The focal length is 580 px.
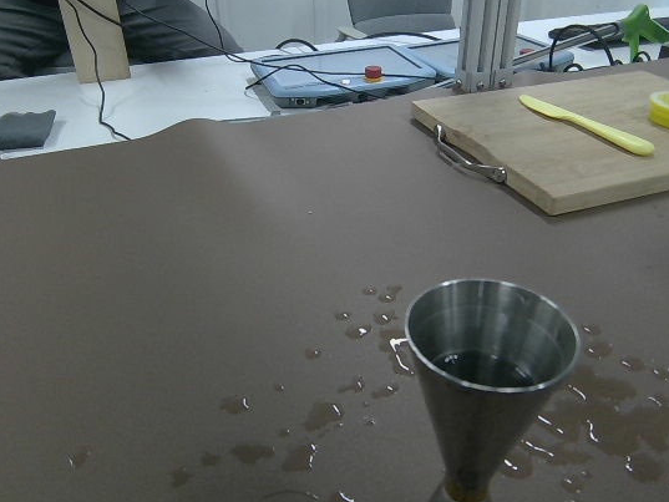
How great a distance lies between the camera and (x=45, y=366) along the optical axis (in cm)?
31.6

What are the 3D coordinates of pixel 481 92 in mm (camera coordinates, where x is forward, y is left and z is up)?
(637, -164, 177)

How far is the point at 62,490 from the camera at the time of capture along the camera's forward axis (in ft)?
0.831

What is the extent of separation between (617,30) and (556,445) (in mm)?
1030

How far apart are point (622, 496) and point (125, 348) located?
25.7cm

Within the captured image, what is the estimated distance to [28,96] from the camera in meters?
1.028

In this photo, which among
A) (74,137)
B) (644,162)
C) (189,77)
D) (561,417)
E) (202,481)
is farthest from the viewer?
(189,77)

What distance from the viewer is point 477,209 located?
45.1cm

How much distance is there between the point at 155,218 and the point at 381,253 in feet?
0.585

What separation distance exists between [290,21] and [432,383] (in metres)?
2.568

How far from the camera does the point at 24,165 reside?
53.4cm

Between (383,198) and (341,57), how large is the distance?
70.2cm

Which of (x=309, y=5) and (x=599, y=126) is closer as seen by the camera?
(x=599, y=126)

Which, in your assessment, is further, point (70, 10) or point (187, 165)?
point (70, 10)

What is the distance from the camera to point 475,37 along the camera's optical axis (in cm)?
64.8

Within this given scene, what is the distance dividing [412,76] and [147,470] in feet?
2.824

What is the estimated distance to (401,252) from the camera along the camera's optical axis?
40.3cm

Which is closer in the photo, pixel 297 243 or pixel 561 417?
pixel 561 417

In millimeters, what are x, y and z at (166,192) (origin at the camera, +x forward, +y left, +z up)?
(484, 139, 49)

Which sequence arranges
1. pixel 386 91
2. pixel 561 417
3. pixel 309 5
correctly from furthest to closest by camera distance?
1. pixel 309 5
2. pixel 386 91
3. pixel 561 417

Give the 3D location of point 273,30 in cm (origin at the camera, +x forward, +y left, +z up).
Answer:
(249.3, 26.3, 95.3)

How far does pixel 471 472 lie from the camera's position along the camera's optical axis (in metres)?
0.176

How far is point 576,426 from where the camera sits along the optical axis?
274 mm
